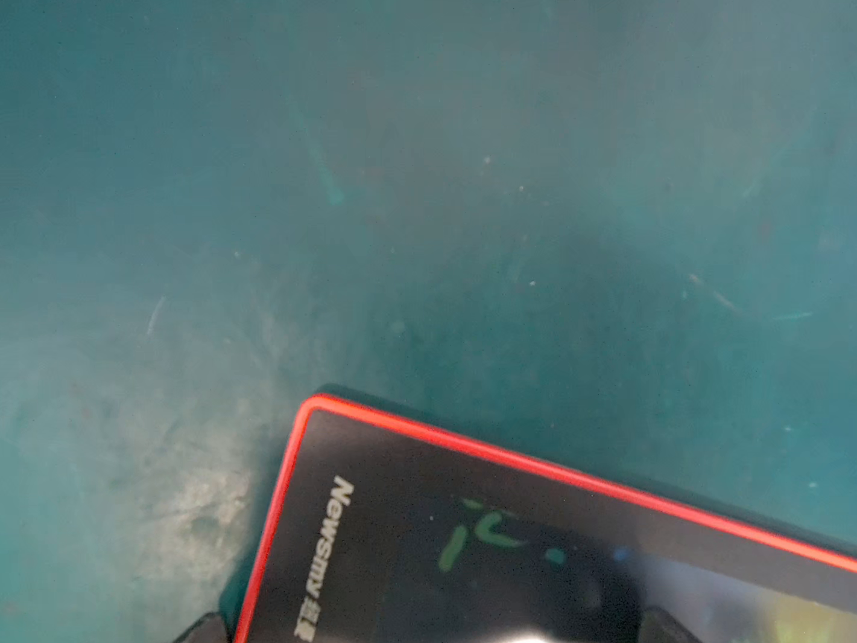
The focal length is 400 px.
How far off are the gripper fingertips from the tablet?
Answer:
around 1.3 cm
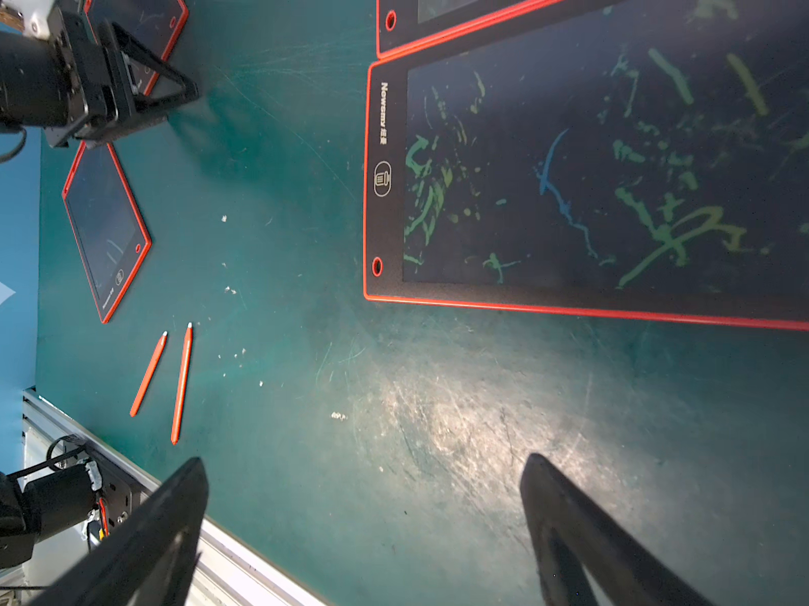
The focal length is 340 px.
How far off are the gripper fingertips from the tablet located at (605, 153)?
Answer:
around 17.0 cm
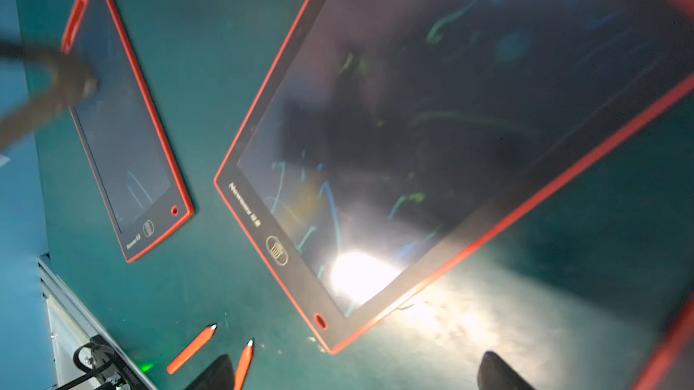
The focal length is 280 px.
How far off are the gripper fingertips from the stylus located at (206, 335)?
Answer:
around 21.1 cm
